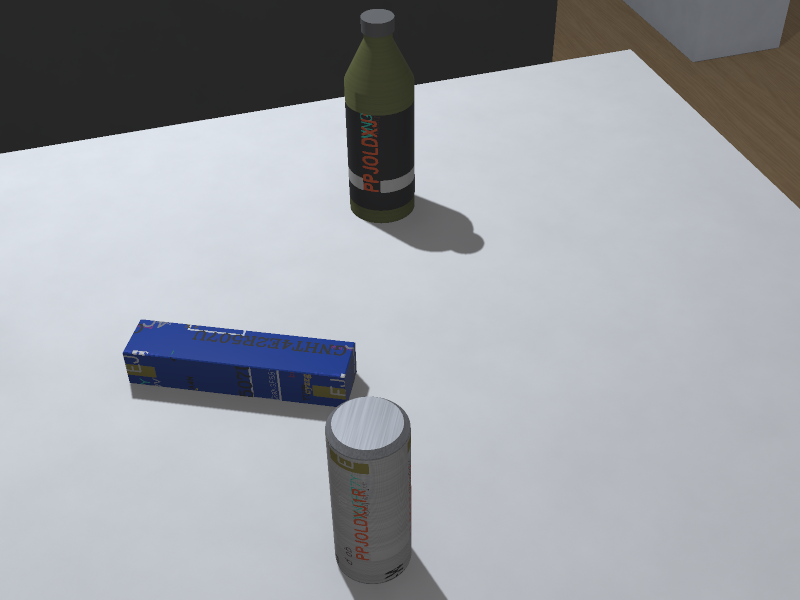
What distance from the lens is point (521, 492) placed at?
0.777 m

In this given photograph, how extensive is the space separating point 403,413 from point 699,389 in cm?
31.3

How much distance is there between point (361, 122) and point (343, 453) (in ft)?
1.380

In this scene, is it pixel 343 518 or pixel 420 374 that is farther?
pixel 420 374

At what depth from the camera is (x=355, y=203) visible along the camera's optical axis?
1.038 m

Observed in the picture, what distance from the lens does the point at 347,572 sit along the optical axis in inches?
28.15

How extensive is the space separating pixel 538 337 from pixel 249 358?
0.249m

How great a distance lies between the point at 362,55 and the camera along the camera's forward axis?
94.4cm

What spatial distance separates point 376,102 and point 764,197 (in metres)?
0.411

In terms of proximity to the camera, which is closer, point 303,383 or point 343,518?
point 343,518

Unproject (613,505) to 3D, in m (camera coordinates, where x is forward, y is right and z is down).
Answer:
(0.767, 0.155, 0.149)

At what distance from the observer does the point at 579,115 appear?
1192 mm

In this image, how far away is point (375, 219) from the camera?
3.398 feet

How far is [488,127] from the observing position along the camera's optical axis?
1174mm

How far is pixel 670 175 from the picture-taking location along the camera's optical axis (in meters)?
1.097

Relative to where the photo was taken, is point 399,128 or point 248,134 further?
point 248,134

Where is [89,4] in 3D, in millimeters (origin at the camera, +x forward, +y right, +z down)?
(1315, -387, -368)
